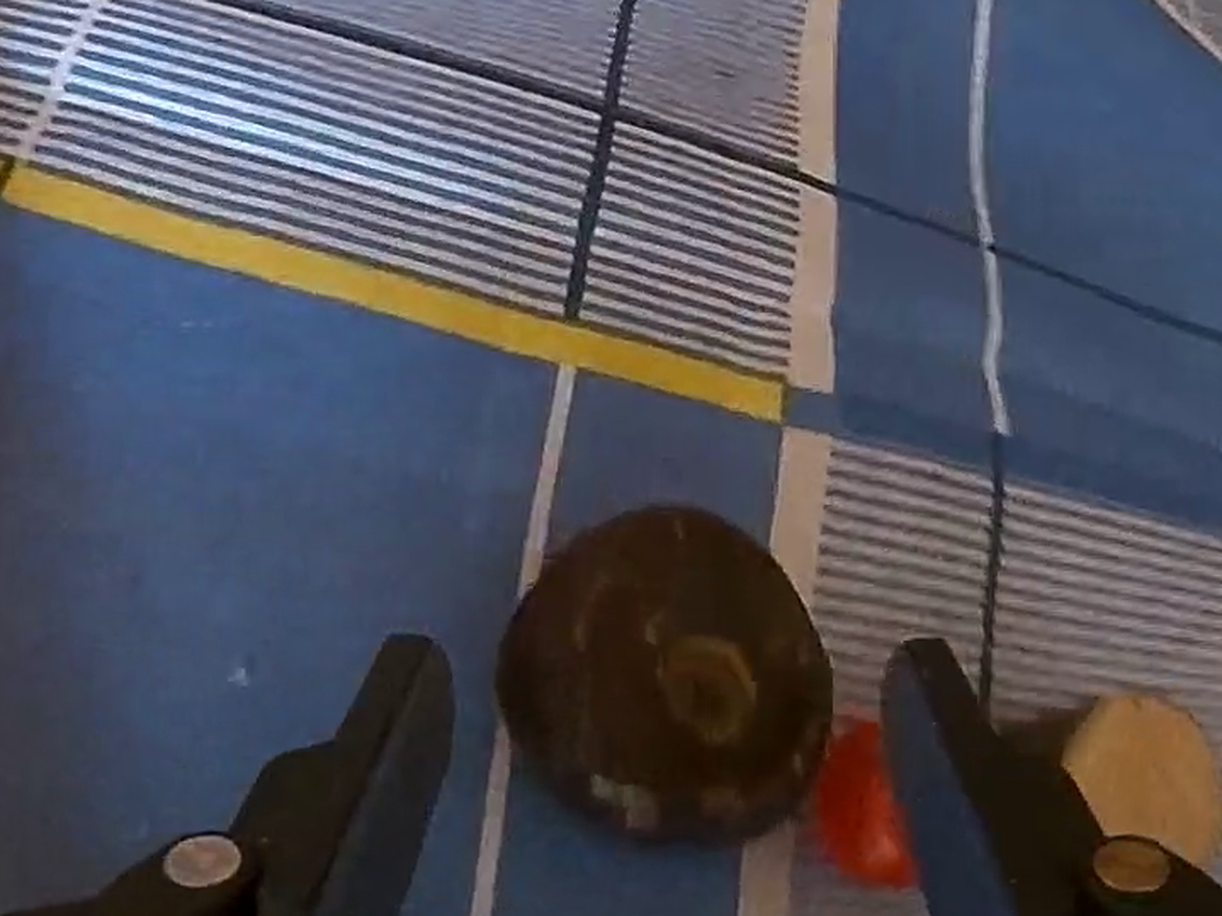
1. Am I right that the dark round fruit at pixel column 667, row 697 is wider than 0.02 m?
Yep
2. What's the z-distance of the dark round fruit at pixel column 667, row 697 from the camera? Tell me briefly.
Somewhere near 0.119 m.
